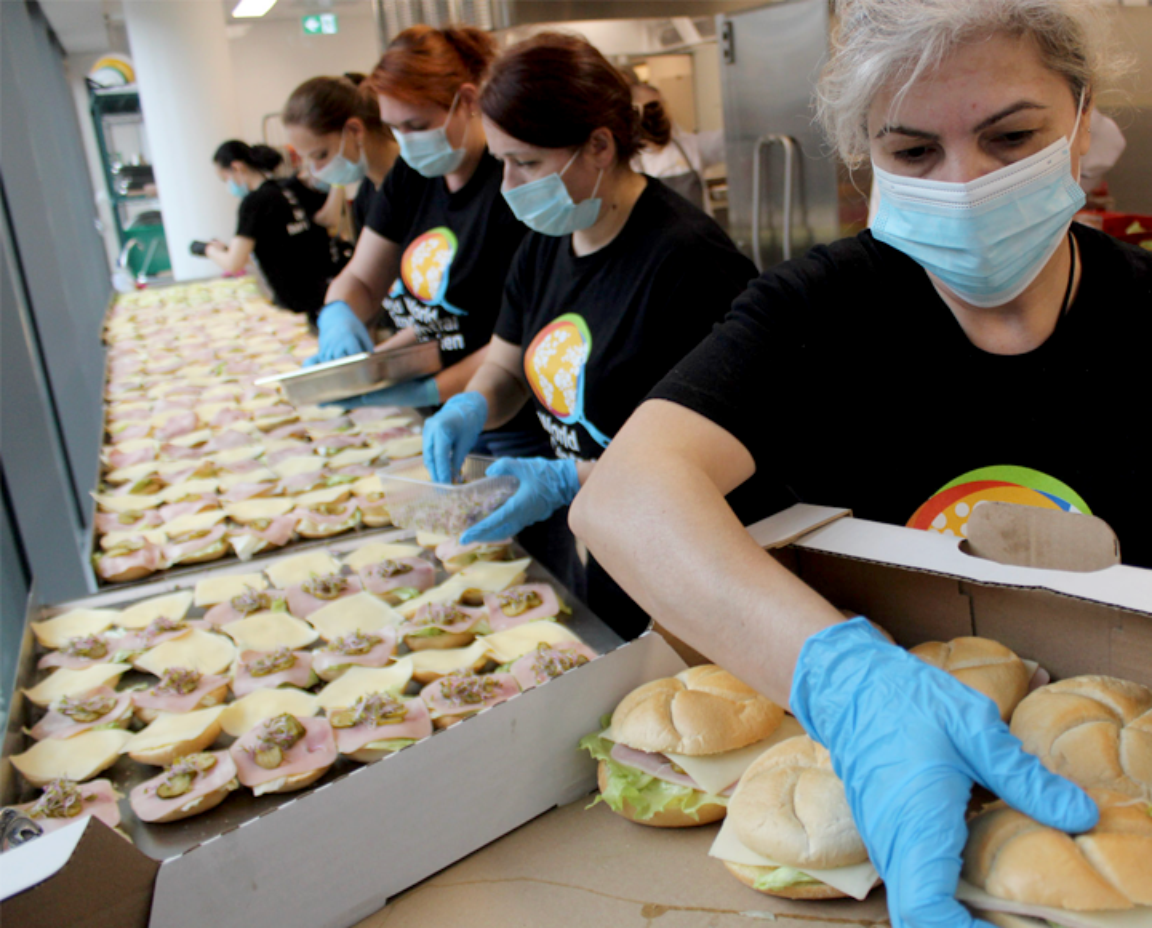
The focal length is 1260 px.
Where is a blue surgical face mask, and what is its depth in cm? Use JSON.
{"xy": [984, 223], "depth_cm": 87.4}
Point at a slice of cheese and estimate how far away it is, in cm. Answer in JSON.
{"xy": [832, 879], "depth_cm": 72.8}
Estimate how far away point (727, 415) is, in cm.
88.0
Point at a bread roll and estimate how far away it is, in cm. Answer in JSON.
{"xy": [695, 714], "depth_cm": 82.2}
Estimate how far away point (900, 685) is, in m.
0.697
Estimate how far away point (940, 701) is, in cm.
68.7
